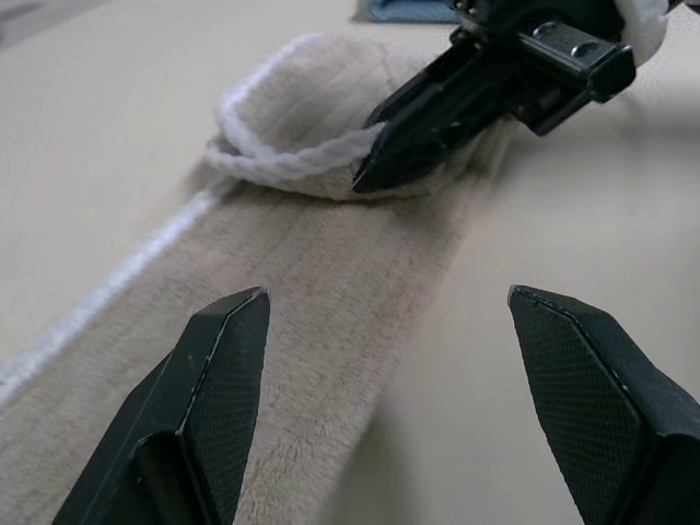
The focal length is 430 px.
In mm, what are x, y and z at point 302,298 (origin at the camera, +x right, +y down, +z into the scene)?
(-17, 12, 157)

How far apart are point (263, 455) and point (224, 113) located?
0.156 m

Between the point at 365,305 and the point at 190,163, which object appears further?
the point at 190,163

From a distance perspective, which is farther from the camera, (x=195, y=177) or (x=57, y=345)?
(x=195, y=177)

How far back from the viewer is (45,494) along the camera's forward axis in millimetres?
116

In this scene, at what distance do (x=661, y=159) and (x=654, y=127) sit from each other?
2.7 cm

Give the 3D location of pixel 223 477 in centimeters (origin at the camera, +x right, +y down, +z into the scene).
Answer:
(-2.0, 3.4, 6.9)

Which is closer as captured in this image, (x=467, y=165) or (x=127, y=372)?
(x=127, y=372)

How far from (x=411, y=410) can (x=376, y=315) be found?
0.116 feet

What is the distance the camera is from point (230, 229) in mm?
185

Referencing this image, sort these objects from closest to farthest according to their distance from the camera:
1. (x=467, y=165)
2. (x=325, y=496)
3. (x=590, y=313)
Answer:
(x=590, y=313)
(x=325, y=496)
(x=467, y=165)

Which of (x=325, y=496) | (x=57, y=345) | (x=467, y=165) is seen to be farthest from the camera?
(x=467, y=165)

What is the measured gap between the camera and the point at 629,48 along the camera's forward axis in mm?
115

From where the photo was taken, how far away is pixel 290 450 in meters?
0.119

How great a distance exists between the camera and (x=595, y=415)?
6.8 centimetres

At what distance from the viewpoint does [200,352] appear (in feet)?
0.226

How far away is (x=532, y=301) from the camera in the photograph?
9.3cm

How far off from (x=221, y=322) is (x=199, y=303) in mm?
88

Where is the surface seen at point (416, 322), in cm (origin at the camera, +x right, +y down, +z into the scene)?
(2.3, 2.0, 14.7)

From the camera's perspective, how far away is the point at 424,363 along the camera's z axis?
0.446 feet

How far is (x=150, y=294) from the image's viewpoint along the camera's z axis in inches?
6.42

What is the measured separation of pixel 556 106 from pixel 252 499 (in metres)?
0.165

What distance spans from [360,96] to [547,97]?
99 mm
